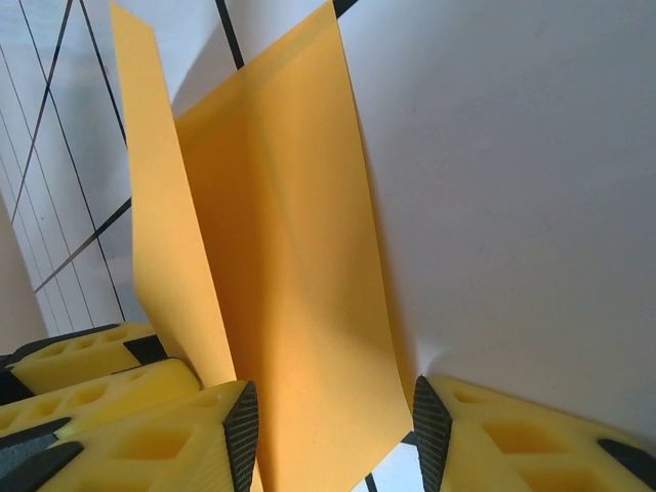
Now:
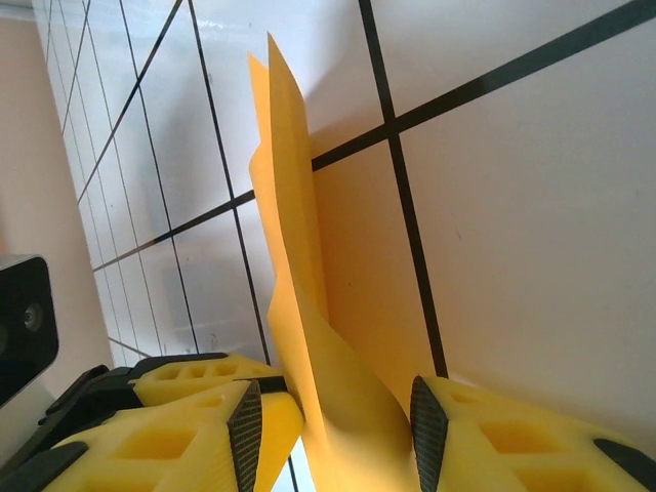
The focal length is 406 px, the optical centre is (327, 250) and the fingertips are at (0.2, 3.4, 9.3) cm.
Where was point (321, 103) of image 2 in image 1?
[192, 85]
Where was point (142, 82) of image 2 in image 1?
[51, 86]
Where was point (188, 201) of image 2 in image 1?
[105, 196]
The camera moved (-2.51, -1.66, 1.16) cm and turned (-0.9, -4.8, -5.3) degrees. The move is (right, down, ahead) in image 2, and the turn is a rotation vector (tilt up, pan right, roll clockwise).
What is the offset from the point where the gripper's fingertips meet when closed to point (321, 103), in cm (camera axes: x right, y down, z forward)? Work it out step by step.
Same point in image 1: (192, 85)
Lens distortion: small
Corrected for the turn = (192, 85) rotated by (0.9, 4.8, 5.3) degrees = (244, 71)
Disparity in x = 244 − 321 = -77 px
Pixels from centre = 244 − 327 = -83 px
Depth = (focal length × move right − pixels from centre × move ahead) / disparity = (406 × (-2.51) − (-83) × 1.16) / (-77) = (-1019.06 − (-96.28)) / (-77) = -922.78 / (-77) = 12.0 cm
Right of the camera = (x − centre x) × depth / focal length = (321 − 327) × 12.0 / 406 = -0.2 cm
Down from the camera = (y − centre y) × depth / focal length = (103 − 250) × 12.0 / 406 = -4.3 cm
Offset = (right, down, depth) − fingertips = (-0.2, -4.3, 12.0) − (0.2, 3.4, 9.3) = (-0.4, -7.7, 2.7) cm
Is that point where the fingertips would close? no
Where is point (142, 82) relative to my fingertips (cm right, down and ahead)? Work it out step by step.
Same point in image 1: (51, 86)
Lens distortion: small
Corrected for the turn = (51, 86) rotated by (0.9, 4.8, 5.3) degrees = (112, 65)
Disparity in x = 112 − 142 = -30 px
Pixels from centre = 112 − 327 = -215 px
Depth = (focal length × move right − pixels from centre × move ahead) / disparity = (406 × (-2.51) − (-215) × 1.16) / (-30) = (-1019.06 − (-249.4)) / (-30) = -769.66 / (-30) = 25.7 cm
Right of the camera = (x − centre x) × depth / focal length = (142 − 327) × 25.7 / 406 = -11.7 cm
Down from the camera = (y − centre y) × depth / focal length = (82 − 250) × 25.7 / 406 = -10.6 cm
Offset = (right, down, depth) − fingertips = (-11.7, -10.6, 25.7) − (0.2, 3.4, 9.3) = (-11.9, -14.0, 16.4) cm
Is that point where the fingertips would close? no
